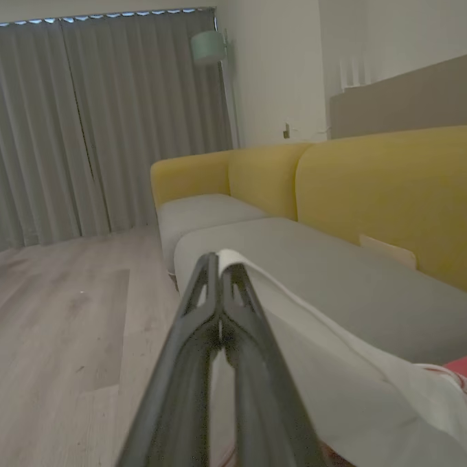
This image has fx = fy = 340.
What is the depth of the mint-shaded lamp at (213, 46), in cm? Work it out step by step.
Actual size ≈ 31.2 cm
Opposite edges: (191, 51), (226, 44)
Size in the image = √((226 - 191)² + (51 - 44)²) = 36 px
Distance from the camera = focal length · actual size / size in the image = 340 · 31.2 / 36 = 294.7 cm
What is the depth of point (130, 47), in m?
3.272
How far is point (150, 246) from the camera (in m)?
2.753
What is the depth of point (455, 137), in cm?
80.6
